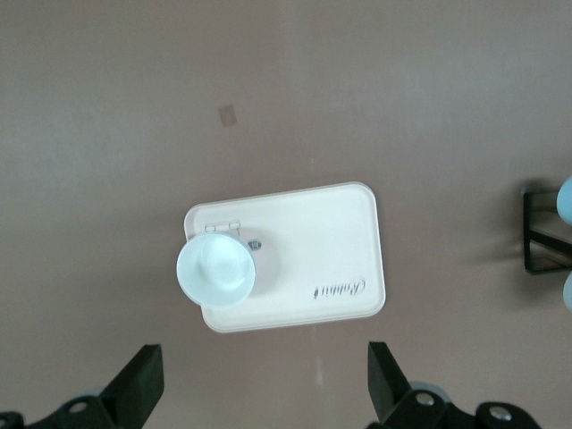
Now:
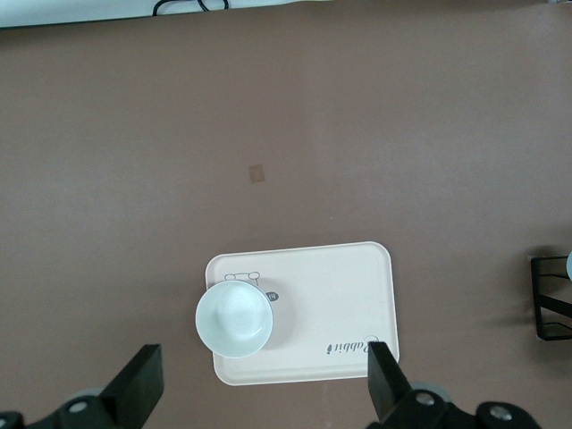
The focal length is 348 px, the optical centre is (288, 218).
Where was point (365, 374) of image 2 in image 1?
[352, 316]
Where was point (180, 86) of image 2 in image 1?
[132, 16]
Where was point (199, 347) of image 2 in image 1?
[185, 297]
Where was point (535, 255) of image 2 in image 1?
[528, 189]
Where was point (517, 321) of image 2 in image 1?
[506, 257]
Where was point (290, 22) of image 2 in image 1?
out of view
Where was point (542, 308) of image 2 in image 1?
[531, 244]
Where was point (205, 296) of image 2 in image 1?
[184, 249]
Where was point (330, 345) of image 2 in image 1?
[316, 289]
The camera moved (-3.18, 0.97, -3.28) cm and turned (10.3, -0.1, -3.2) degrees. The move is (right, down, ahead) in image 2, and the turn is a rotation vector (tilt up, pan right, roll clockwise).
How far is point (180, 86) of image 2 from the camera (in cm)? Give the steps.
In image 1: (132, 16)
Lens distortion: small
With the camera's turn undone = (132, 16) rotated by (-10.3, 0.1, 3.2) degrees = (154, 85)
Disparity in x = 154 - 180 = -26 px
Pixels from centre = 154 - 288 = -134 px
Depth = (focal length * move right - pixels from centre * move ahead) / disparity = (348 * (-3.18) - (-134) * (-3.28)) / (-26) = (-1106.64 - 439.52) / (-26) = -1546.16 / (-26) = 59.5 cm
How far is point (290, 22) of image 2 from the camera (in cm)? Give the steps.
In image 1: out of view, so can't triangulate
Depth by eye ~ 57.8 cm
